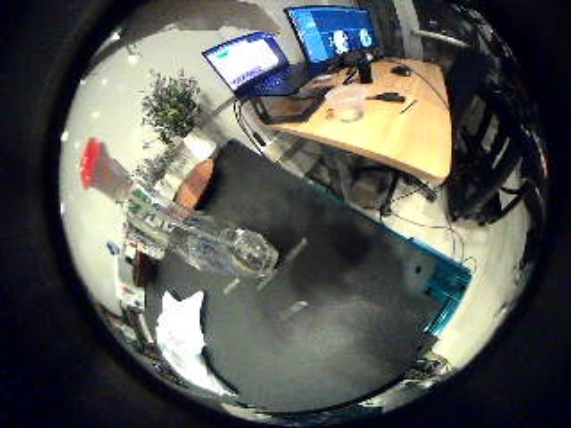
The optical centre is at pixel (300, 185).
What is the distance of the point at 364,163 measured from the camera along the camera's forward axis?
1.140 meters

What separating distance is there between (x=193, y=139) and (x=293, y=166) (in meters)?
0.732

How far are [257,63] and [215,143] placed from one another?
39.6 centimetres

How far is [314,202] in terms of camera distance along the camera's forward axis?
24.2 centimetres

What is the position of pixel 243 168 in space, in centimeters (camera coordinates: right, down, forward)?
(-18.4, -4.1, 39.2)

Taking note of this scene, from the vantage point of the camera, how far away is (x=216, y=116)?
1.771 ft

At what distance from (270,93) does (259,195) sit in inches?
11.71

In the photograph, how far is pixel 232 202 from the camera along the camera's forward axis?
32.1 centimetres

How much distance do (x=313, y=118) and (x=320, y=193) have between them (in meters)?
0.309

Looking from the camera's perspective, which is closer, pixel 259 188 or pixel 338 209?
pixel 338 209

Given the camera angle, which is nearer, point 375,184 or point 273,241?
point 273,241

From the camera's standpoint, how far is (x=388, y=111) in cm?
33.6

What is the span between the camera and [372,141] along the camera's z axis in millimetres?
287

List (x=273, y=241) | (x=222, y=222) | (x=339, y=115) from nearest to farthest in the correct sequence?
(x=222, y=222) → (x=273, y=241) → (x=339, y=115)

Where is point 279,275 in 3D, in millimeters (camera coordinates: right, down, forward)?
(-38, 150, 185)

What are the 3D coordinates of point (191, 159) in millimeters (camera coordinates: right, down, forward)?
(-549, -108, 534)

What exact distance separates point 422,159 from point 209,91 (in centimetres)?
80.8

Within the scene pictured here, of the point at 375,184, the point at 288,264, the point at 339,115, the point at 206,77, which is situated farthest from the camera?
the point at 375,184

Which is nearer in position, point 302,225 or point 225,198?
point 302,225

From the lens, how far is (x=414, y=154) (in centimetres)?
22.7

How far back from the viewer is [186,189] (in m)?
0.402

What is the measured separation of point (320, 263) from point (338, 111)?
0.360 meters

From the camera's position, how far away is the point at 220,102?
1.701ft
